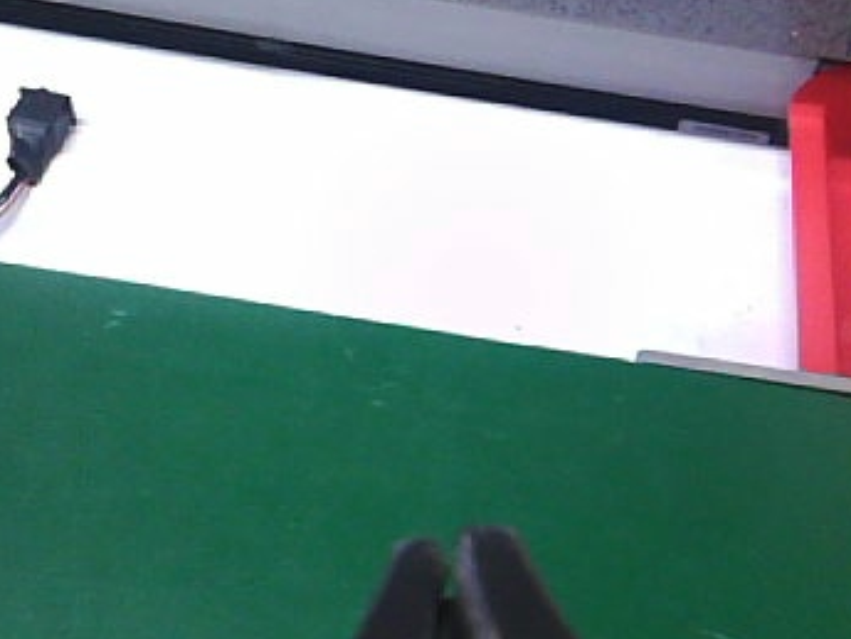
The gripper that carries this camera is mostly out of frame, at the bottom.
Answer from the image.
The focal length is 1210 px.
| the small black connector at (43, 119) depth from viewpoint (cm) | 48 |
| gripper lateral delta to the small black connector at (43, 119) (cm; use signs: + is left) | 16 |
